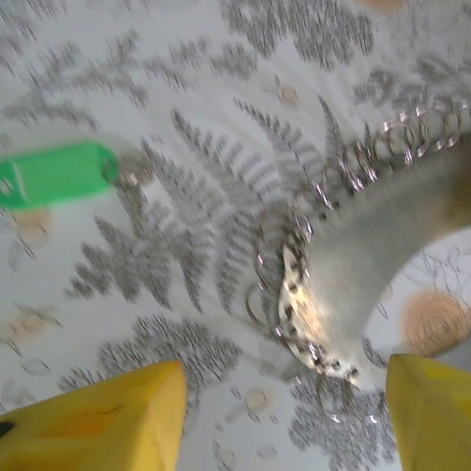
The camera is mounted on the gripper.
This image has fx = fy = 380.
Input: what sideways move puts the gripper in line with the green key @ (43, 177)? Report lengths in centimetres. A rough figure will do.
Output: left 10 centimetres
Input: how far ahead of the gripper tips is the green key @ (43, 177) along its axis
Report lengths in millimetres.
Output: 77 millimetres
